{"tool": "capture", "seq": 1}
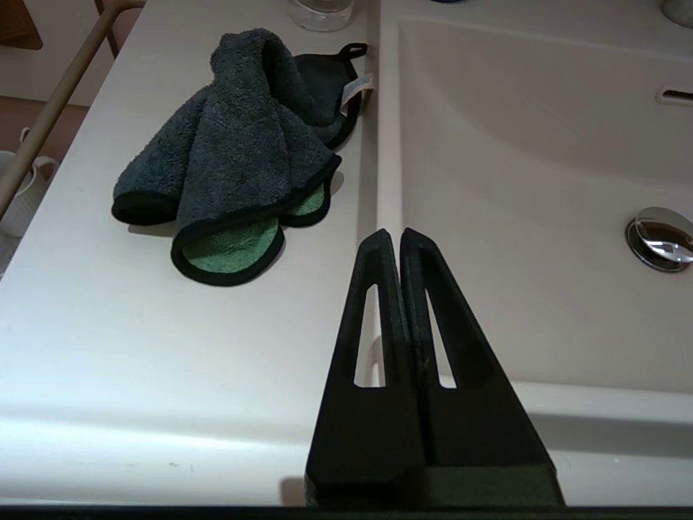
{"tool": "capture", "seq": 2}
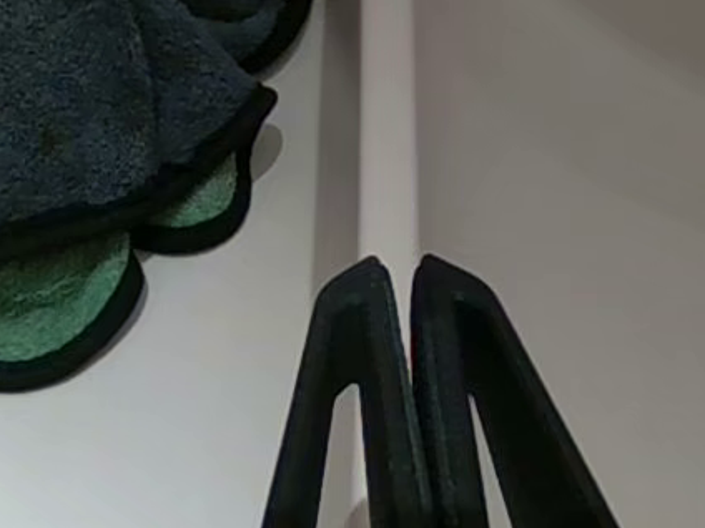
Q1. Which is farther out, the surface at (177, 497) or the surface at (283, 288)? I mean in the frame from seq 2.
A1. surface at (283, 288)

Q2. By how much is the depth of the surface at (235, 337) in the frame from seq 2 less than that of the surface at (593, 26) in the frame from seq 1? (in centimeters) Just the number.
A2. 11.2

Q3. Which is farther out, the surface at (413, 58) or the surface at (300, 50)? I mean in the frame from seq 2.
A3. surface at (300, 50)

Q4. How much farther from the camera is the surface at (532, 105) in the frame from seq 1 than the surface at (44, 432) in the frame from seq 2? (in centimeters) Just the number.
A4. 15.8

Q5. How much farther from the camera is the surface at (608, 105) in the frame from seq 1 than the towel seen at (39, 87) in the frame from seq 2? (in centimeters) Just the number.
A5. 15.2

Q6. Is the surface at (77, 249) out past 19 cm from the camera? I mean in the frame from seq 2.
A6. Yes.

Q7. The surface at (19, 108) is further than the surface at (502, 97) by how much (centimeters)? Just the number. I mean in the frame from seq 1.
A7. 22.2

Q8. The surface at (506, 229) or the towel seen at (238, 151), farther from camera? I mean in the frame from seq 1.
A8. surface at (506, 229)

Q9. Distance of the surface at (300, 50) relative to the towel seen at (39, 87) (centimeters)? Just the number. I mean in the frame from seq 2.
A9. 12.8

